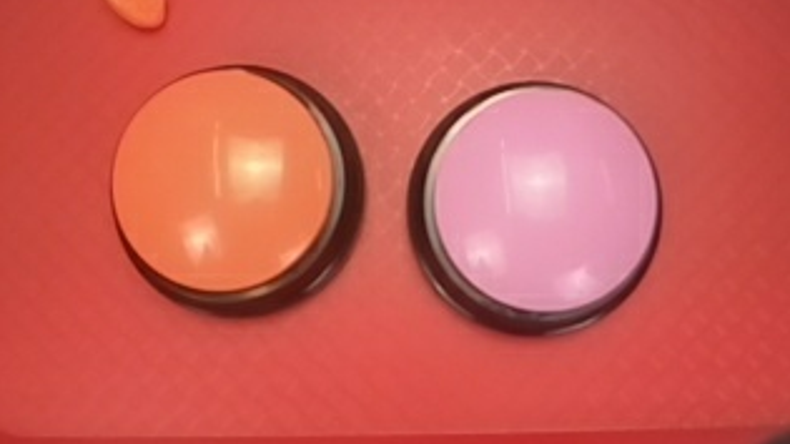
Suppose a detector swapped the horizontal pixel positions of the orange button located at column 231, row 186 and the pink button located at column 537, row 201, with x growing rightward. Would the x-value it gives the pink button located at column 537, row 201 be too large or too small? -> too small
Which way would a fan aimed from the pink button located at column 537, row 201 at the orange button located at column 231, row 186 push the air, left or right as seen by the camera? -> left
